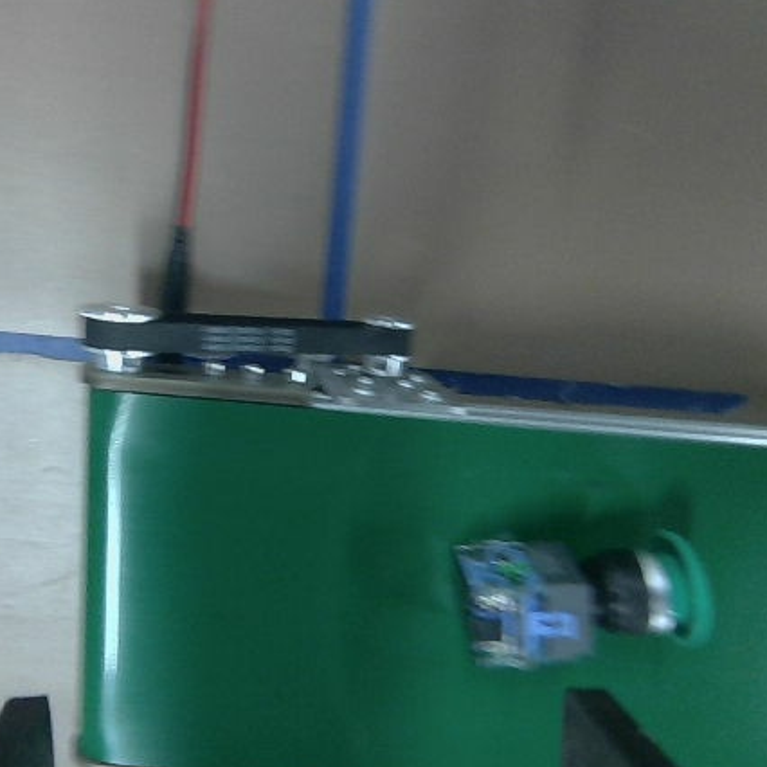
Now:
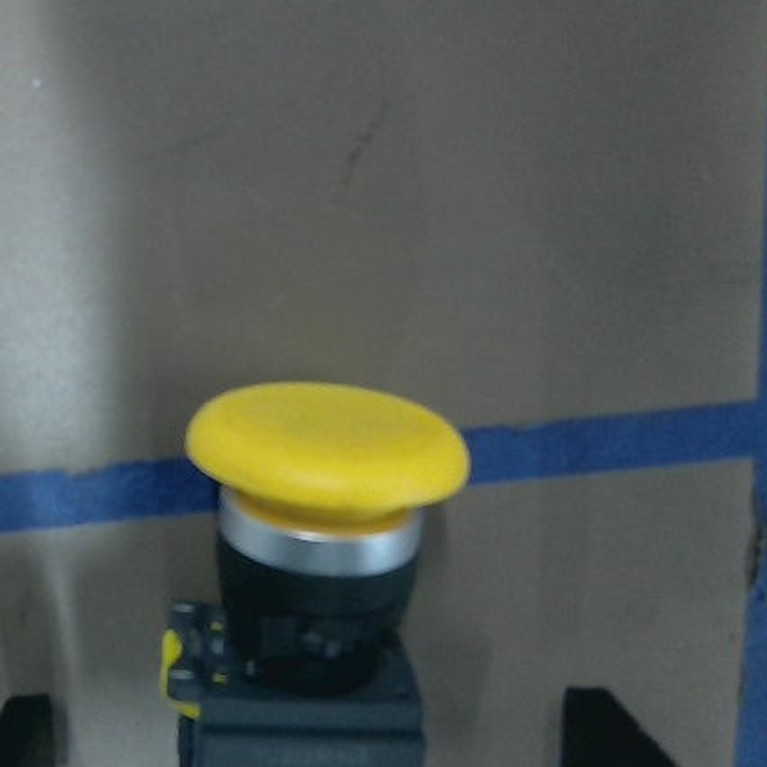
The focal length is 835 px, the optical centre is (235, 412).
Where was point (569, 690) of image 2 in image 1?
on the gripper
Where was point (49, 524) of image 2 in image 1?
out of view
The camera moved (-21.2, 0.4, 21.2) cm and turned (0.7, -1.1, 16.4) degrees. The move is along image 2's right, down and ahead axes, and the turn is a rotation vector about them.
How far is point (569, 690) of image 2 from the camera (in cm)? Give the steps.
In image 1: it moves with the camera, so can't triangulate
Depth by eye ≈ 14.2 cm
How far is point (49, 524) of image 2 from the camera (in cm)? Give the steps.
In image 1: out of view, so can't triangulate
Depth by eye ≈ 13.8 cm
